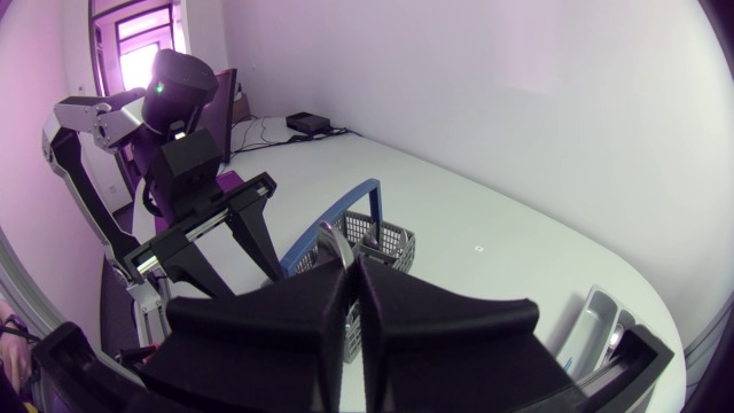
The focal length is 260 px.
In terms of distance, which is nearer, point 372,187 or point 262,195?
point 262,195

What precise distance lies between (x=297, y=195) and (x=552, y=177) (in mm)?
737

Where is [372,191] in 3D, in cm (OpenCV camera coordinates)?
(2.5, -0.4, 41.1)

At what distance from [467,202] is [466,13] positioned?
54.9cm

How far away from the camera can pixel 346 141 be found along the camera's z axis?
1.09 m

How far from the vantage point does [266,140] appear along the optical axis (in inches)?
45.98

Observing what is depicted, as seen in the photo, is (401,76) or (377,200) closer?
(377,200)

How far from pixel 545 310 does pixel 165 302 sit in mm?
751

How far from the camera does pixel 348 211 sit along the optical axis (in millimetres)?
489

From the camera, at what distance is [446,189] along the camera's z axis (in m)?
0.74

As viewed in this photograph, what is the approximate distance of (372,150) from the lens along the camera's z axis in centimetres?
99.4

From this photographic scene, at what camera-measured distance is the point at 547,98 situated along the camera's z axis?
0.50 meters

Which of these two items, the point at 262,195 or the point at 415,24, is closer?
the point at 262,195

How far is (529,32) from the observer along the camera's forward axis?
0.46 m

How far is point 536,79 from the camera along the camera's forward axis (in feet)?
1.66

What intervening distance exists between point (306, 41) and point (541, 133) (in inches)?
45.02

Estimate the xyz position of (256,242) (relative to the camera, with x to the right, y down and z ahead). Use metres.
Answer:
(-0.082, 0.040, 0.201)
